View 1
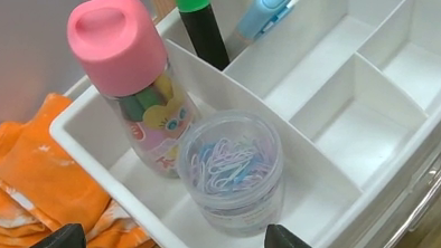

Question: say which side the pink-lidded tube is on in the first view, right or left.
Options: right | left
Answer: left

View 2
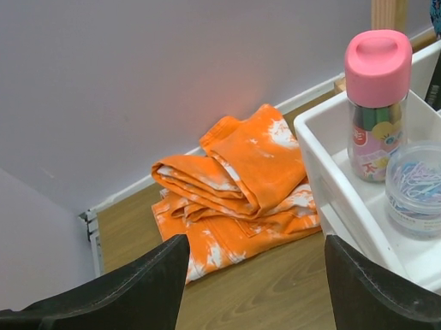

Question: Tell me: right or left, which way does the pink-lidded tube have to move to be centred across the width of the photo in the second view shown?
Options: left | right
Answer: left

